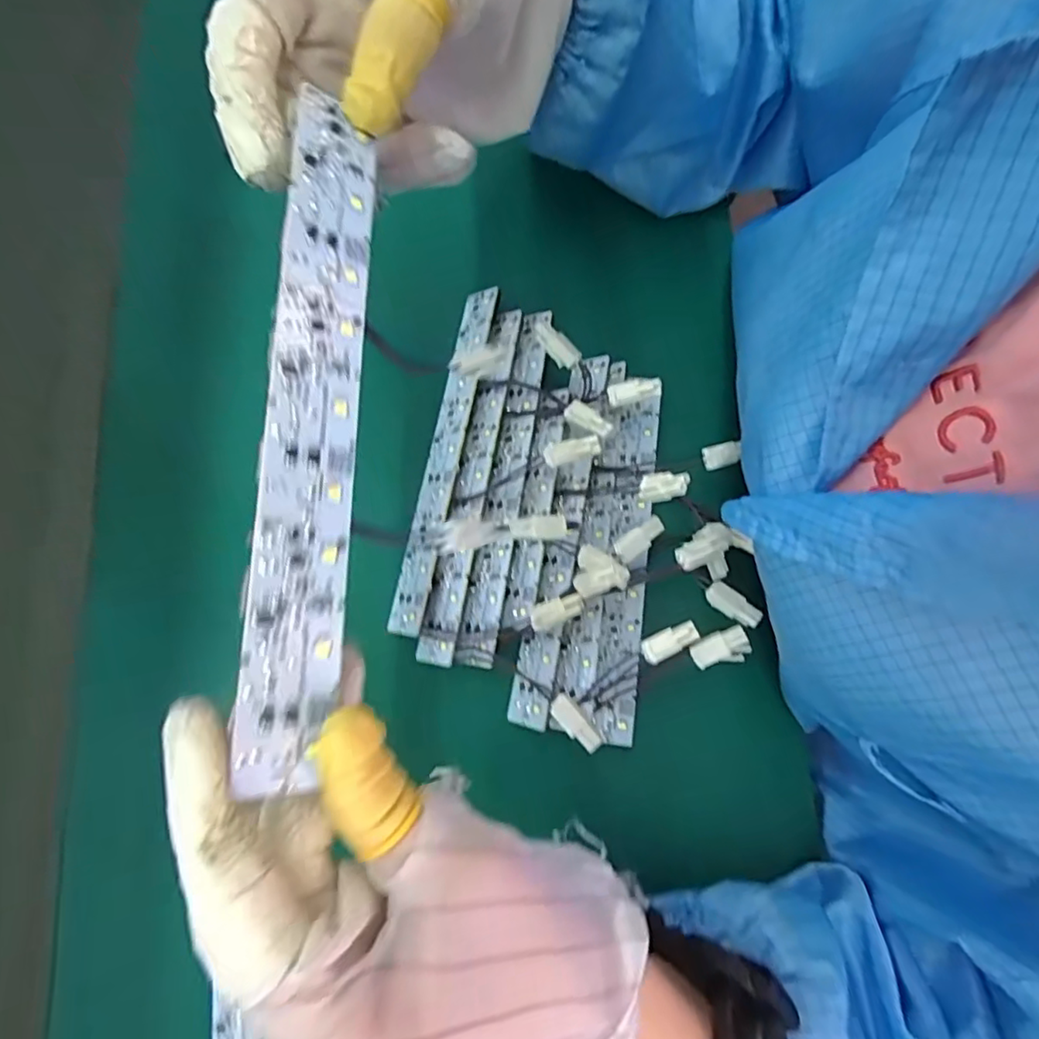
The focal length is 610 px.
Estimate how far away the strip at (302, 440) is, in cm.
16.2
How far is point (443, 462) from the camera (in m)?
0.319
